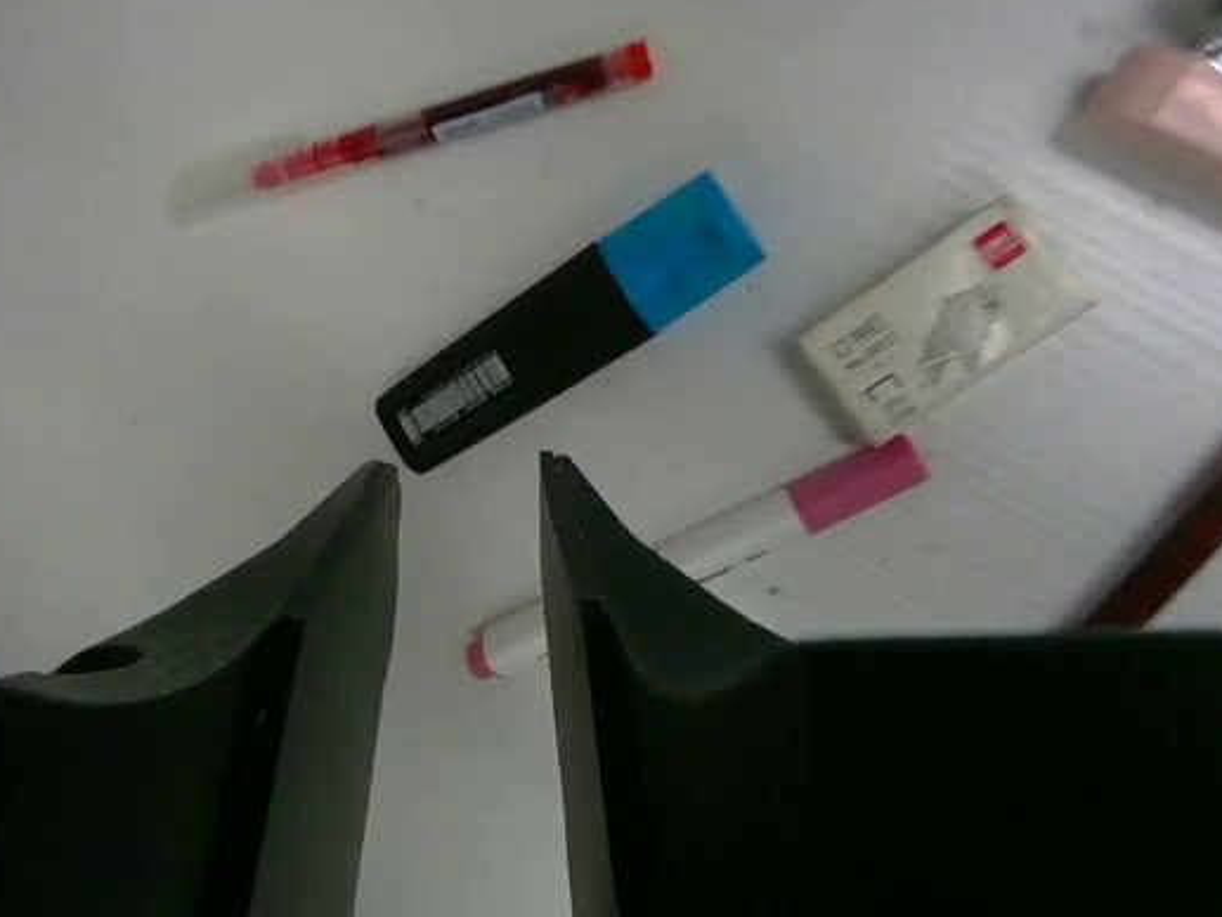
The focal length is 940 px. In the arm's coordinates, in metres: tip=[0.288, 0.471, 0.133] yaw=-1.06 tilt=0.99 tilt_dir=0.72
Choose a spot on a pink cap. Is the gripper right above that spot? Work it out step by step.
Pink cap: pixel (866, 478)
Where the gripper would land: (592, 459)
Offset right in the picture ~ 0.065 m
Offset up in the picture ~ -0.004 m
Picture right, in the arm's axes = (cos(yaw), sin(yaw)) = (cos(-1.06), sin(-1.06)) = (0.489, -0.872)
Picture up, in the arm's axes = (-sin(yaw), cos(yaw)) = (0.872, 0.489)
Move = offset right * picture right + offset up * picture up = 0.065 * (0.489, -0.872) + (-0.004) * (0.872, 0.489) = (0.028, -0.059) m
New position = tip + move = (0.288, 0.471) + (0.028, -0.059) = (0.316, 0.412) m
Distance to move = sqrt(0.028**2 + (-0.059)**2) = 0.065 m
Lined up (within 0.02 m)? 0.065 >= 0.02, so no
